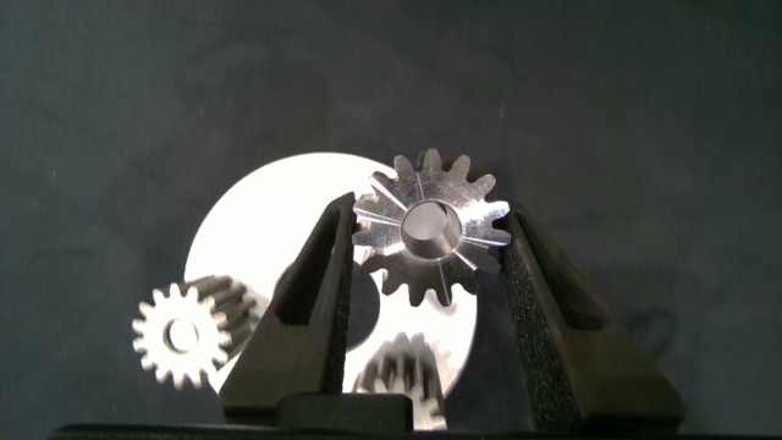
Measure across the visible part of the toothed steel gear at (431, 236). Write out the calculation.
Actual span ≈ 3.7 cm
Endpoints: (431, 149), (431, 289)
Span in the image = 289 - 149 = 140 px
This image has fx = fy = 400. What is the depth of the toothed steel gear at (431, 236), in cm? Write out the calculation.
Depth = focal length * actual span / span in the image = 400 * 3.7 / 140 = 10.6 cm
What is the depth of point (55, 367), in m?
0.20
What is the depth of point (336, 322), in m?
0.08
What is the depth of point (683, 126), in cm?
17.7
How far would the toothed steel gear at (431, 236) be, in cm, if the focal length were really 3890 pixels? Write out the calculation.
Depth = focal length * actual span / span in the image = 3890 * 3.7 / 140 = 102.8 cm
